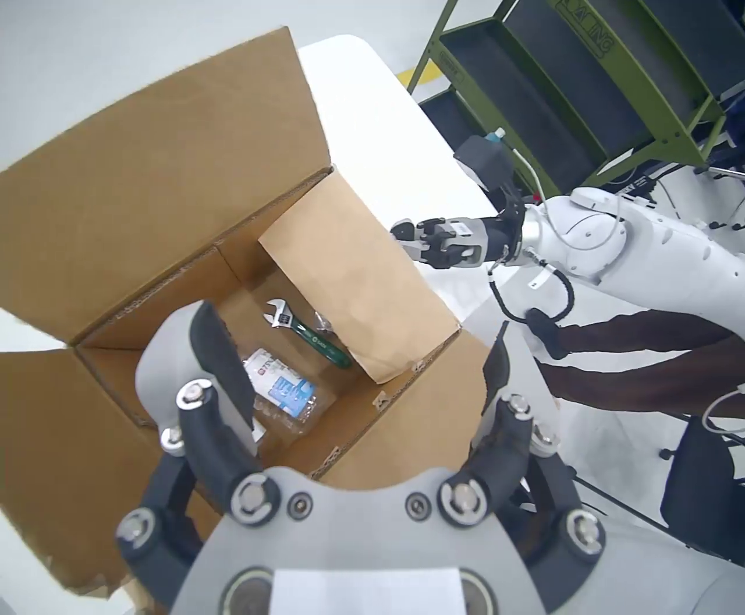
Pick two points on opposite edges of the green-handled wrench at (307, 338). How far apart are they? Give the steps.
Real size ≈ 13.1 cm
Endpoints: (275, 311), (340, 367)
Apparent size = √((340 - 275)² + (367 - 311)²) = 86 px
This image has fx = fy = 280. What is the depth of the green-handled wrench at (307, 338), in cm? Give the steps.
Depth = focal length · real size / apparent size = 280 · 13.1 / 86 = 42.7 cm
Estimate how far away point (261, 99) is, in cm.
21.5
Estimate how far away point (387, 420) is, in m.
0.255
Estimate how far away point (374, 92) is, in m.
0.527
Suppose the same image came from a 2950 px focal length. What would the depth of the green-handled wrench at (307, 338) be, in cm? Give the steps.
Depth = focal length · real size / apparent size = 2950 · 13.1 / 86 = 449.4 cm
